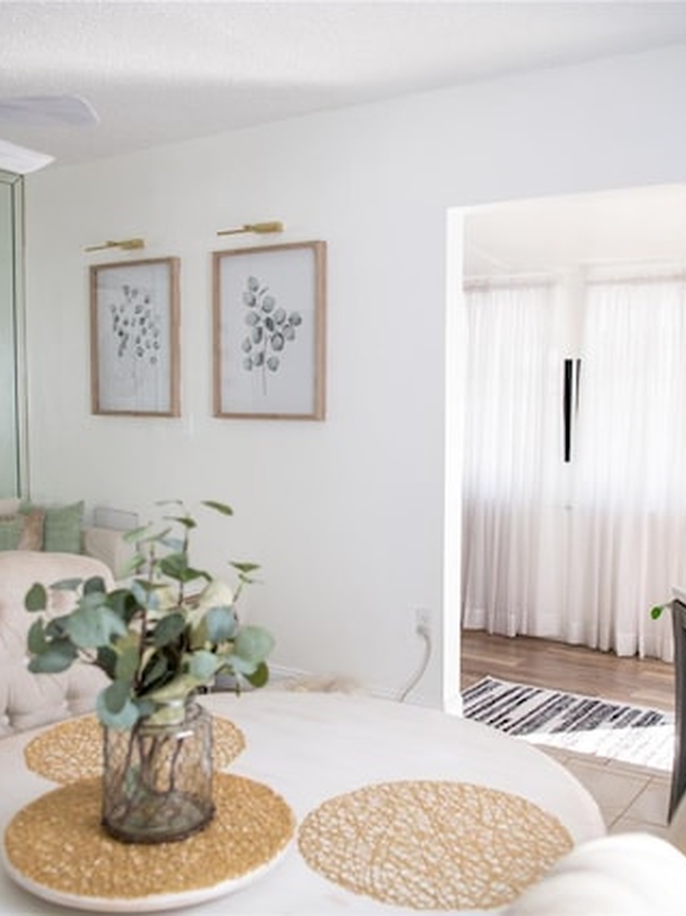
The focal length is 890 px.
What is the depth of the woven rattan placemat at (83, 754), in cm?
154.3
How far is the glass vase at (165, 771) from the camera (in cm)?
118.2
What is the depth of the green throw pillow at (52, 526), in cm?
438.7
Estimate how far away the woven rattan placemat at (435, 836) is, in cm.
121.4
